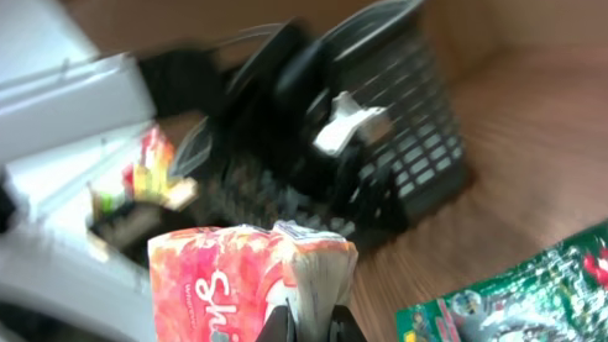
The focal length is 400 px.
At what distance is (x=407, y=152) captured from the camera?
580 millimetres

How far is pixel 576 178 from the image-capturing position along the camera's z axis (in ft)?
1.611

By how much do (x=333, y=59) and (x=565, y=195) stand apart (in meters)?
0.345

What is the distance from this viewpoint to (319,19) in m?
0.901

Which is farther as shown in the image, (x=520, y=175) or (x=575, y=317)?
(x=520, y=175)

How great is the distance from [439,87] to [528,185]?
0.591 ft

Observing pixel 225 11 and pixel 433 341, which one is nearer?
pixel 433 341

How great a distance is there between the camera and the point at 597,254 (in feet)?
1.239

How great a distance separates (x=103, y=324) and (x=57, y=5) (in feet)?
2.548

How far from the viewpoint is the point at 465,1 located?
89.7 cm

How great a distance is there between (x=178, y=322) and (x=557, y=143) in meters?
0.602

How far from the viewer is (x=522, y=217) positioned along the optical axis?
0.493 meters

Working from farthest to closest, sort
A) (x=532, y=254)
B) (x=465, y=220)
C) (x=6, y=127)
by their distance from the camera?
(x=465, y=220) > (x=532, y=254) > (x=6, y=127)

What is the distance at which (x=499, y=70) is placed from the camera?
0.848 meters

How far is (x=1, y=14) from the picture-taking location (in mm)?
2301

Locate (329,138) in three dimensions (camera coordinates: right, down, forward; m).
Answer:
(0.027, -0.033, 0.414)

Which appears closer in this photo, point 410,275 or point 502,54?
point 410,275

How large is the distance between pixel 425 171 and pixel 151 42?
0.662 meters

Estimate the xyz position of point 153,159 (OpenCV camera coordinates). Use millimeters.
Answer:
(-800, -59, 2162)

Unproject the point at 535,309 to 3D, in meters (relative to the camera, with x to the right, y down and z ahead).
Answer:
(0.222, 0.133, 0.373)

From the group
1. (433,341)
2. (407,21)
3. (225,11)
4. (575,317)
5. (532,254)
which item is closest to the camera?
(575,317)

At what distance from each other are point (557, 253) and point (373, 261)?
10.05 inches

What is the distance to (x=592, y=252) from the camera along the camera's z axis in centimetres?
38.2
